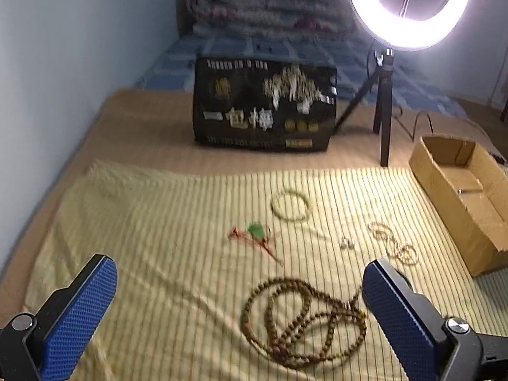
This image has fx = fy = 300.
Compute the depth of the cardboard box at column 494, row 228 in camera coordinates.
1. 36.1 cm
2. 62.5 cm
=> 1
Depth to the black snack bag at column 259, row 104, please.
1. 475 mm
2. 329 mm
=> 1
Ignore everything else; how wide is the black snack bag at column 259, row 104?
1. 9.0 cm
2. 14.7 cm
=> 2
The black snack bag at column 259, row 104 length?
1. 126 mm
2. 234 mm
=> 2
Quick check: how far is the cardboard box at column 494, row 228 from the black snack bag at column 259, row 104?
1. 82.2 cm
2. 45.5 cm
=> 2
